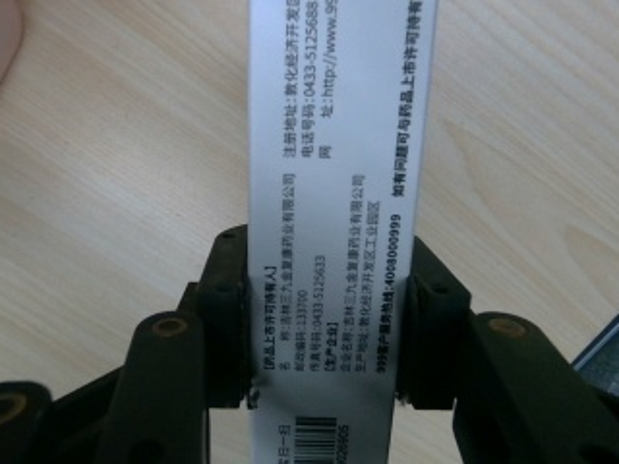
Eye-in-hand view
### For this image, determine the depth of pixel [552, 178]. In cm, please. Tell me briefly.
Looking through the camera, pixel [552, 178] is about 22.1 centimeters away.

### For this image, determine the depth of pixel [449, 120]. In cm, please. Tell me briefly.
Looking through the camera, pixel [449, 120] is about 20.8 centimeters away.

### For this image, determine the depth of pixel [476, 345]. In cm, please. Tell me briefly.
Looking through the camera, pixel [476, 345] is about 7.0 centimeters away.

### For this image, determine the depth of pixel [184, 244]. In cm, please. Tell me briefly.
Looking through the camera, pixel [184, 244] is about 21.0 centimeters away.

### For this image, determine the depth of pixel [407, 437]. In cm, please. Tell me briefly.
Looking through the camera, pixel [407, 437] is about 25.1 centimeters away.

